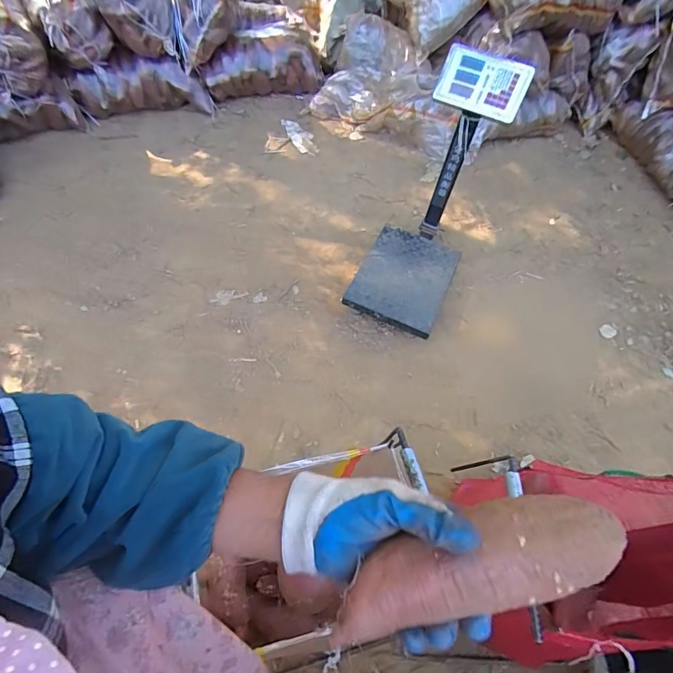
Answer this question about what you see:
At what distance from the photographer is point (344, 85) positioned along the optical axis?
225.6 centimetres

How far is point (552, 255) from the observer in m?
1.86

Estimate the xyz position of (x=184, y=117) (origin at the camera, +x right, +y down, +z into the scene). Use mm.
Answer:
(-859, -1236, 2303)

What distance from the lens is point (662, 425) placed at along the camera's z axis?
140.5cm

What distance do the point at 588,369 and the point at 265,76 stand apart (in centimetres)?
224.7

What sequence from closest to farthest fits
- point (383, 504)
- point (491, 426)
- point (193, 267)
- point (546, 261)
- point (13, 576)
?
point (13, 576)
point (383, 504)
point (491, 426)
point (193, 267)
point (546, 261)

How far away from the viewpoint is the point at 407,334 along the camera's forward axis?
5.005ft

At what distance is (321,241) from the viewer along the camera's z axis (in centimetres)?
176.7

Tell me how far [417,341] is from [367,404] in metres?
0.34

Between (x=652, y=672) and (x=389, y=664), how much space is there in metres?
0.55

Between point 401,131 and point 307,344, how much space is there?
1412 millimetres

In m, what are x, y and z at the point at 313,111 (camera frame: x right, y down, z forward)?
(-0.132, -1.284, 2.328)

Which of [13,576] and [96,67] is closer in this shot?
[13,576]

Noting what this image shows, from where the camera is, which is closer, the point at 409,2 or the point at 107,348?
the point at 107,348

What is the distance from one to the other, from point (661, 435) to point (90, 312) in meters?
2.03

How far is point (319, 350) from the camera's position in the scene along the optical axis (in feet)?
4.75

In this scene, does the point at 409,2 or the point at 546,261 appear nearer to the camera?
the point at 546,261

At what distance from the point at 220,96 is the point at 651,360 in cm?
249.0

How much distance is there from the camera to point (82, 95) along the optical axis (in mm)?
2045

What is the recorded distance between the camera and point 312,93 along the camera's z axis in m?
2.29

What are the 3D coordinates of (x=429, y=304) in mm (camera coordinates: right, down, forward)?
(344, -117, 1506)

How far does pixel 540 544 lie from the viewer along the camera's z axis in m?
0.24

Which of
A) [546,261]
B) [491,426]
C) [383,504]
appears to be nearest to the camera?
[383,504]
